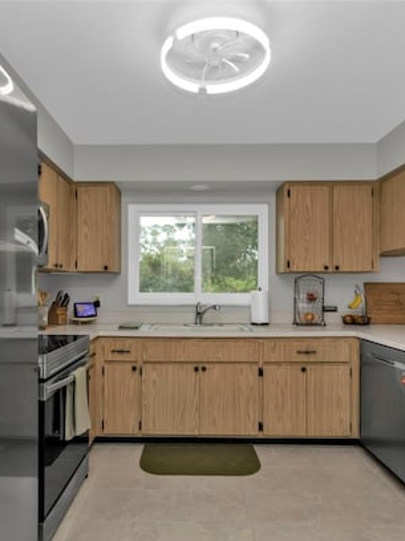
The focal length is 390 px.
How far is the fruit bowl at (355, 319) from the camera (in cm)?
347.1
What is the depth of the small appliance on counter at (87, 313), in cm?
361.9
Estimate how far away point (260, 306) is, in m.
3.594
